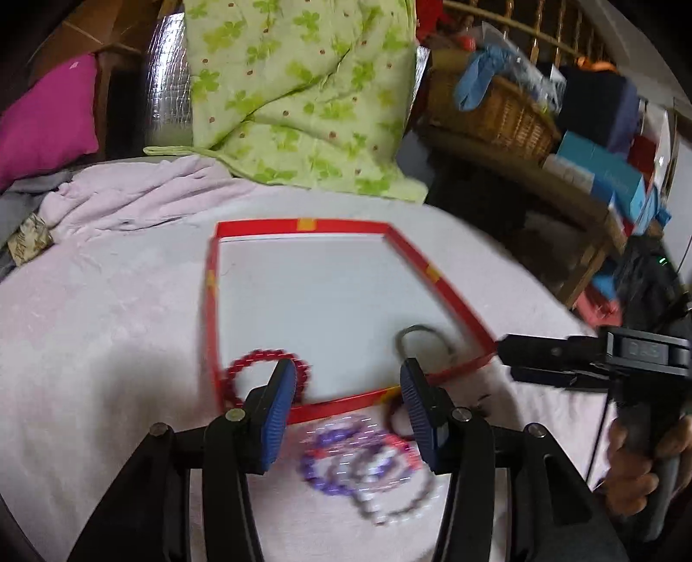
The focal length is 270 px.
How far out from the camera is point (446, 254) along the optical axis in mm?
467

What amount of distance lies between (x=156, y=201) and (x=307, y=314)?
0.37 meters

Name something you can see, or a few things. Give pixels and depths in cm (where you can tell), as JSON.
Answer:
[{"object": "pink cushion", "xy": [43, 121]}, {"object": "green flowered quilt", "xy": [299, 91], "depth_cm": 66.3}, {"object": "red bead bracelet", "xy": [255, 363]}, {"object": "grey metal bangle", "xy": [422, 340]}, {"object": "wicker basket", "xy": [498, 108], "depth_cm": 50.8}]

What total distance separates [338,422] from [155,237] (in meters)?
0.36

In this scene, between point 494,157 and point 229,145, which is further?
point 229,145

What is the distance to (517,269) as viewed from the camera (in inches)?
21.11

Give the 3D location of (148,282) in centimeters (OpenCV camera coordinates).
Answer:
(-22.5, -1.6, 24.1)

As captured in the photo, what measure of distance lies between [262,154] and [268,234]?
1.452 ft

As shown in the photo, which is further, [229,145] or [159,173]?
[229,145]

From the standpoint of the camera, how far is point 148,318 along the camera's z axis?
0.21m

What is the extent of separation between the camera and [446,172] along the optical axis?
3.403 ft

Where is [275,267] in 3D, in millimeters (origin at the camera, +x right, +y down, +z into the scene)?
(-82, -35, 304)

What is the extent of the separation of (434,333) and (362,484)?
0.587ft

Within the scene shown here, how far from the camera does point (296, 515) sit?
0.400 feet

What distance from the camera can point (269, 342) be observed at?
221 mm

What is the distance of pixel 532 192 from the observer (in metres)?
0.53

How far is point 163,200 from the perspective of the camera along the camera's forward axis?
37.0cm

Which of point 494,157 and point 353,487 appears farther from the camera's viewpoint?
point 494,157
